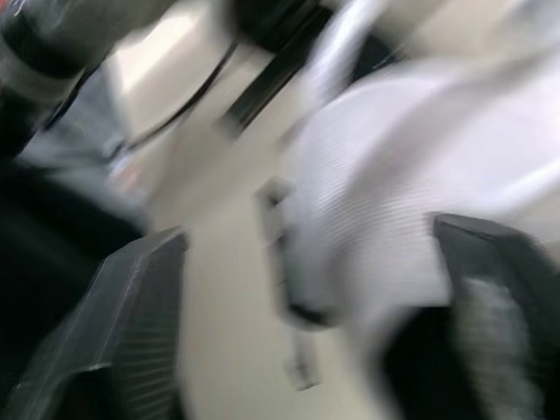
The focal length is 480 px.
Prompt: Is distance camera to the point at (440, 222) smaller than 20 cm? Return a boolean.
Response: True

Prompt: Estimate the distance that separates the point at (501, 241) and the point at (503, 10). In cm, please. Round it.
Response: 22 cm.

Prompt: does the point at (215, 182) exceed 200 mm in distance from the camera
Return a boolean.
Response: True

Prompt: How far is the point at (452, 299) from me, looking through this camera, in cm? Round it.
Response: 9 cm.

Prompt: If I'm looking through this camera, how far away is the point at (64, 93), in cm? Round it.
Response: 32 cm.

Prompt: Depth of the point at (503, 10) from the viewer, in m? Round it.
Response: 0.25 m.

